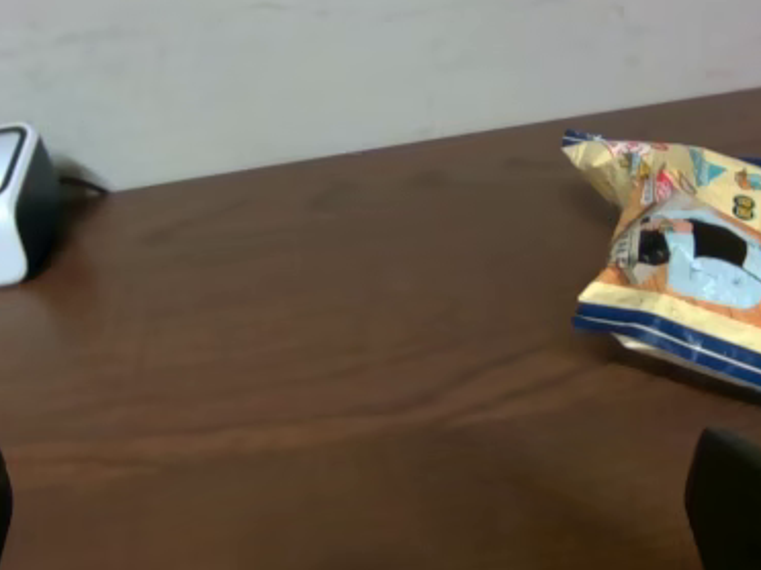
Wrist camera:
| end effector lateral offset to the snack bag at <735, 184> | Right 22.9 cm. |
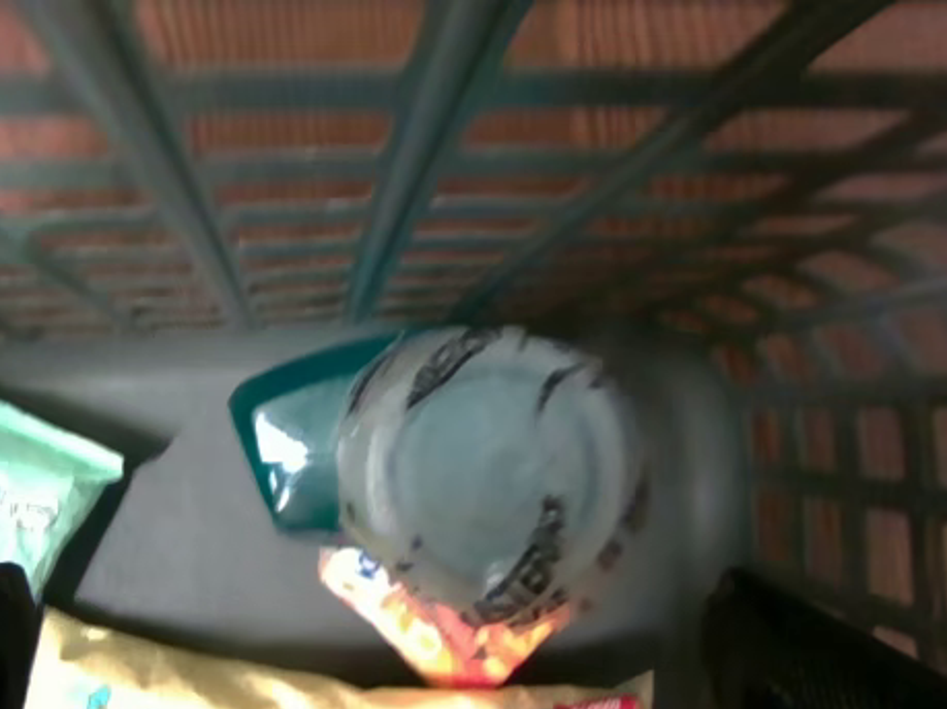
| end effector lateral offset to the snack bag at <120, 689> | Left 7.7 cm. |
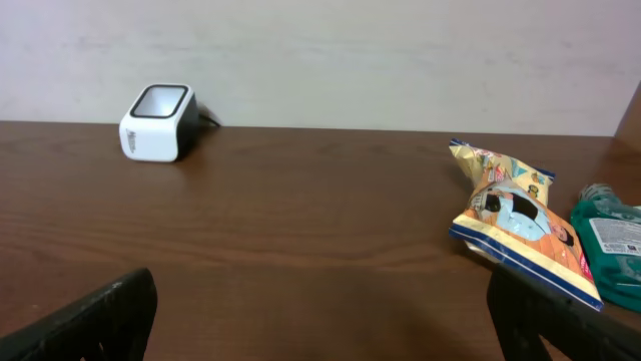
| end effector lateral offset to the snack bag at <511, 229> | Right 16.6 cm. |
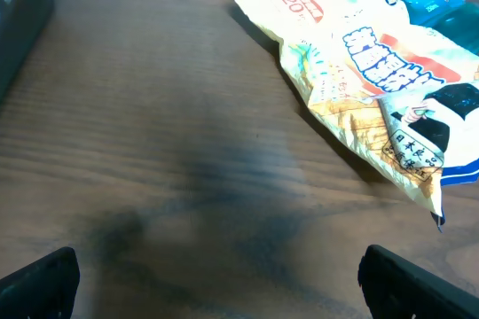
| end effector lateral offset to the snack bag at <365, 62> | Right 10.1 cm. |
